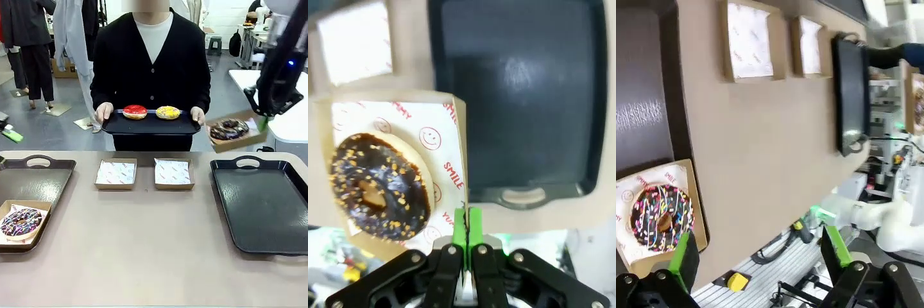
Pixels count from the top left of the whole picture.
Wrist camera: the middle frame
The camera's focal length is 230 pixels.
> How far back from the lens is the tray at (x=514, y=84) in meters?
0.36
> Would you say the spot at pixel (x=406, y=82) or the spot at pixel (x=449, y=210) is farther from the camera?
spot at pixel (x=406, y=82)
> Given the spot at pixel (x=441, y=267) and the spot at pixel (x=514, y=42), return the one closer to the camera.
spot at pixel (x=441, y=267)
> Estimate the distance between the camera and the spot at pixel (x=587, y=279). Report lengths in meters.
1.79
> What distance separates the spot at pixel (x=528, y=223) from the camera in meters?
0.48
> how far away is the spot at pixel (x=488, y=165) from the camera in this shot
Report lengths in meters.
0.42
> Please estimate how far the spot at pixel (x=514, y=42) lies from the tray at (x=514, y=84). Report lengths in meters.
0.07
